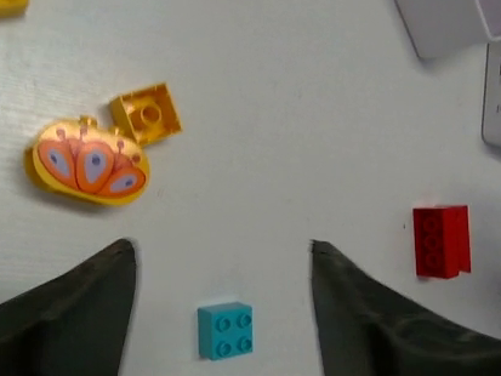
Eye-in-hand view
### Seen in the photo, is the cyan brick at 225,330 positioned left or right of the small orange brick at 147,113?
Right

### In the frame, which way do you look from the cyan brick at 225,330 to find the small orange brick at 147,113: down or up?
Up

